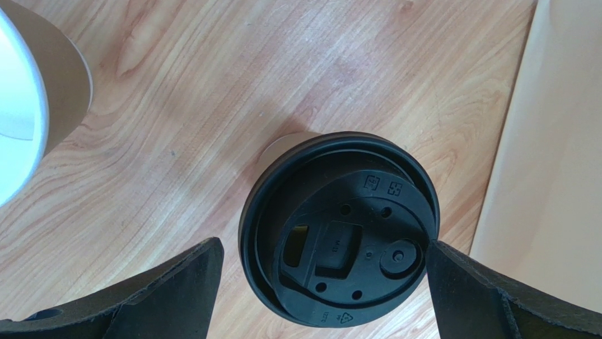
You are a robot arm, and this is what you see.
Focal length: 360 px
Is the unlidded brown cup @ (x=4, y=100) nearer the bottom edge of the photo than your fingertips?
no
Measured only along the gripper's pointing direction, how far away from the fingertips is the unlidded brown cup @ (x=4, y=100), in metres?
0.075
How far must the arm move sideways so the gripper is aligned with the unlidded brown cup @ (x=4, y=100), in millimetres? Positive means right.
-163
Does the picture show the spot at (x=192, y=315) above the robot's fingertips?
no
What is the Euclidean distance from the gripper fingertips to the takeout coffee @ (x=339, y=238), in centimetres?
1.6
